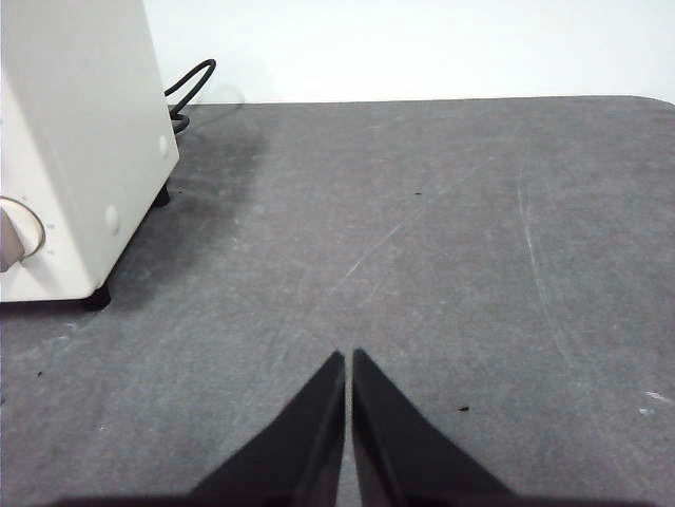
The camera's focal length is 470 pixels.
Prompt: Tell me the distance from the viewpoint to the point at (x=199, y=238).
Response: 15.5 in

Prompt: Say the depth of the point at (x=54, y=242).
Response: 10.3 in

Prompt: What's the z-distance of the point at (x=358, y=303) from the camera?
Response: 12.6 in

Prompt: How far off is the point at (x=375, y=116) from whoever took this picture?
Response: 25.0 in

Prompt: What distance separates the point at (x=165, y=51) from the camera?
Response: 25.5 in

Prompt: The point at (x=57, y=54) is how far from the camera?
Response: 9.9 in

